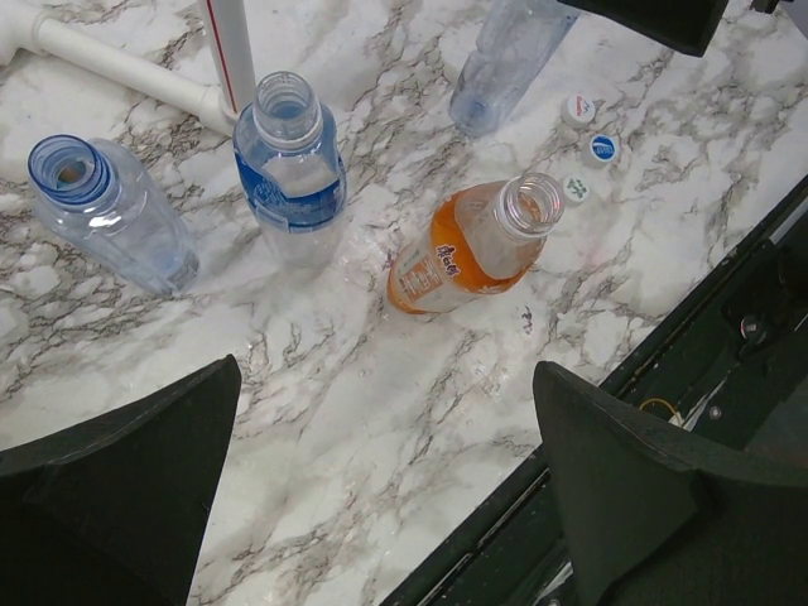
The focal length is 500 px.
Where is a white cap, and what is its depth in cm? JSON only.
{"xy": [578, 107], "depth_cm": 49.1}
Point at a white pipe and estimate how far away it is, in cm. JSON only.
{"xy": [236, 44], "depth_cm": 30.2}
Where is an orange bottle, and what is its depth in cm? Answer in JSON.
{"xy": [486, 234], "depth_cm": 24.2}
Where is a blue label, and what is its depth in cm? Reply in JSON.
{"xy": [307, 213], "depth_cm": 27.9}
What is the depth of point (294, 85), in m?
0.22
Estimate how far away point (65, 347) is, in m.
0.37
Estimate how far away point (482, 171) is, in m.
0.47
